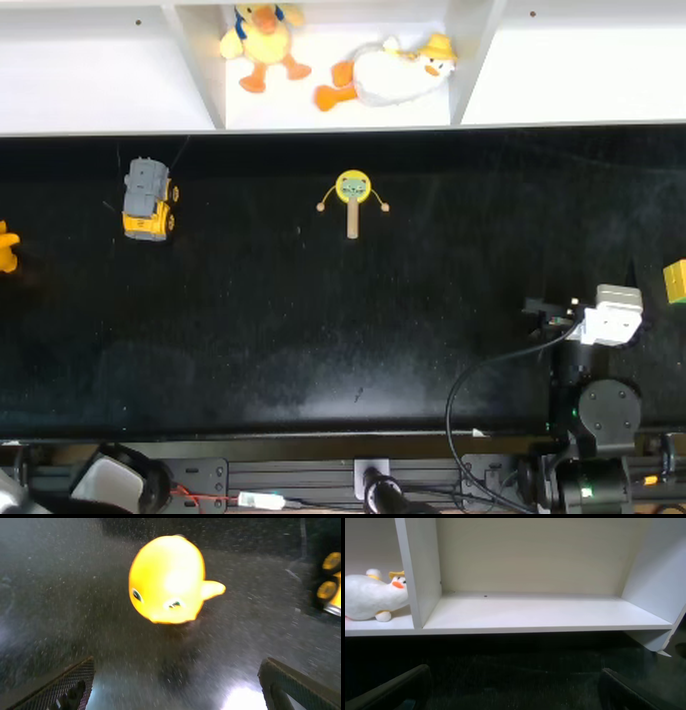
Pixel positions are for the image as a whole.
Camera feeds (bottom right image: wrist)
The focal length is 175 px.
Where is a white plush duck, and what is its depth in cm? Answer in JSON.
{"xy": [371, 595], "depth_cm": 27.9}
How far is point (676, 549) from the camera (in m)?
0.388
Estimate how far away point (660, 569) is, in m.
0.424
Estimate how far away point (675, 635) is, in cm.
52.9
